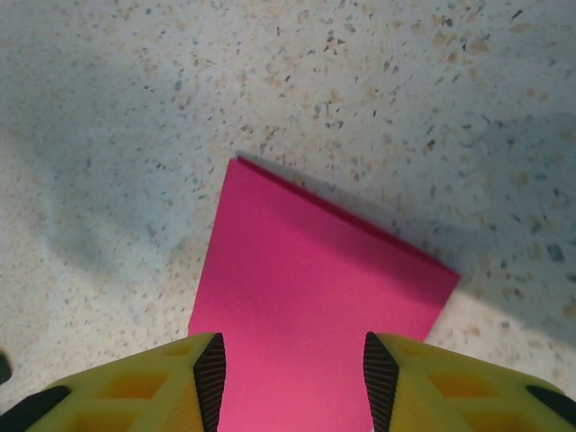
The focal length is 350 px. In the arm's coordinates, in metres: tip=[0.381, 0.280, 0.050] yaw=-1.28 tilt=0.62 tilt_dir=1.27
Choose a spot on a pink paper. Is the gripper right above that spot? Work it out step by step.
Pink paper: at (301, 278)
Going straight down, the gripper lands at: (350, 303)
Offset right in the picture ≈ -0.020 m
Offset up in the picture ≈ 0.006 m
Picture right, in the arm's axes = (cos(yaw), sin(yaw)) = (cos(-1.28), sin(-1.28)) = (0.287, -0.958)
Picture up, in the arm's axes = (-sin(yaw), cos(yaw)) = (0.958, 0.287)
Move = offset right · picture right + offset up · picture up = -0.020 · (0.287, -0.958) + 0.006 · (0.958, 0.287) = (0.000, 0.021) m
Target = tip + move = (0.381, 0.280) + (0.000, 0.021) = (0.381, 0.301) m
Distance to move = √(0.000² + 0.021²) = 0.021 m
Lined up (within 0.02 m)? 0.021 ≥ 0.02, so no
